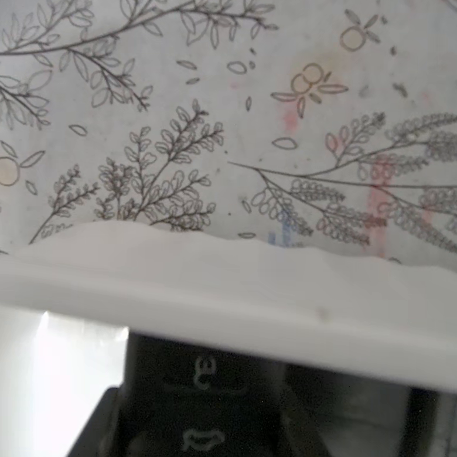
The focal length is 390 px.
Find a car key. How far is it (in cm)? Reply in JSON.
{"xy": [201, 440], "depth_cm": 7.2}
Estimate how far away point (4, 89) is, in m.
0.121
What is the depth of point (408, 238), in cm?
11.0
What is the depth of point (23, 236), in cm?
12.9
